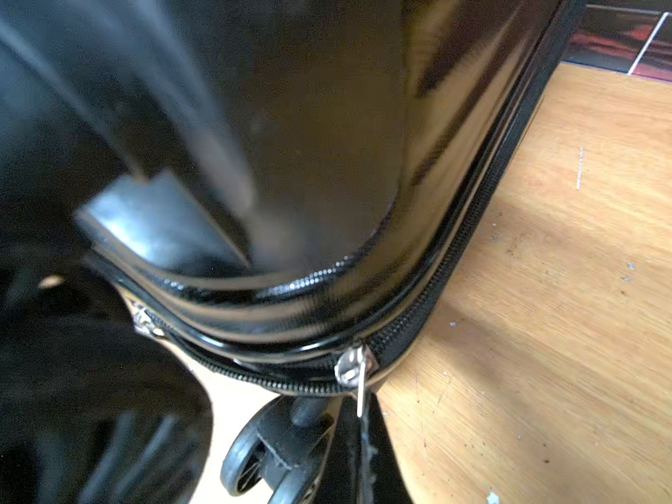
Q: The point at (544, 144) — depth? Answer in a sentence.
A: It's 265 mm away.
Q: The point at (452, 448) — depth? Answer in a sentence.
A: It's 165 mm away.
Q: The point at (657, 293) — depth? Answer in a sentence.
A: It's 183 mm away.
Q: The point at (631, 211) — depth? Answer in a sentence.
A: It's 215 mm away.
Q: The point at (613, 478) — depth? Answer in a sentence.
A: It's 145 mm away.
